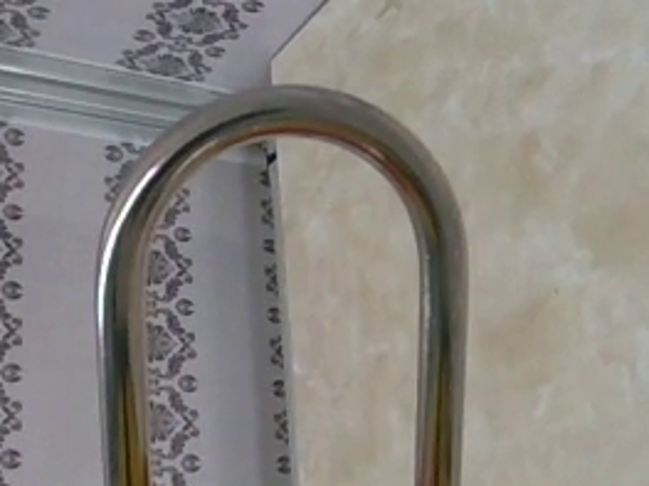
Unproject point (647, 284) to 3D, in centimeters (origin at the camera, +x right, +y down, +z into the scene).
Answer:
(13.4, 1.8, 42.0)

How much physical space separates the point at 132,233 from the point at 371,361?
51.7 centimetres

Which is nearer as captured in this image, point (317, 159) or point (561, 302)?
point (561, 302)

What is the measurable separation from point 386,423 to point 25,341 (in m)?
0.266

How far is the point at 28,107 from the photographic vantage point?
0.714 metres

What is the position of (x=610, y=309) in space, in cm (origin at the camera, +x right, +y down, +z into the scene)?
(12.3, 3.0, 43.4)

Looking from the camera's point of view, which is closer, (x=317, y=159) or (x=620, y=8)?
(x=620, y=8)

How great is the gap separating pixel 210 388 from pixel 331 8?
284 mm

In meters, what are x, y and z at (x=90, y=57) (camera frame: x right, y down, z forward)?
(-0.173, -0.136, 0.719)

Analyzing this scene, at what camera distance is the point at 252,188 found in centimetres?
80.1

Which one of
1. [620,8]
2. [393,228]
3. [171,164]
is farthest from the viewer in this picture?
[393,228]

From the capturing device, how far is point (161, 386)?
0.702 m

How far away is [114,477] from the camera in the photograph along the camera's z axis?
7.5 centimetres

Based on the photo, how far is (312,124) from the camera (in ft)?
0.245

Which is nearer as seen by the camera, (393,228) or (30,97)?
(393,228)

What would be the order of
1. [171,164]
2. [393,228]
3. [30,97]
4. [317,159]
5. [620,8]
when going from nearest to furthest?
[171,164] → [620,8] → [393,228] → [317,159] → [30,97]

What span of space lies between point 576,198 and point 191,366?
0.354 metres

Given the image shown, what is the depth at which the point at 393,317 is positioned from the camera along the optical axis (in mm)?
572

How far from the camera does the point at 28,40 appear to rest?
27.08 inches

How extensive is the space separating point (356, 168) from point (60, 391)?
0.255m

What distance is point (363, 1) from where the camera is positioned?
2.108 ft

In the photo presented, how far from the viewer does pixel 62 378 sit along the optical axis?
666 millimetres

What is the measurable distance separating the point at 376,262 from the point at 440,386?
511 millimetres
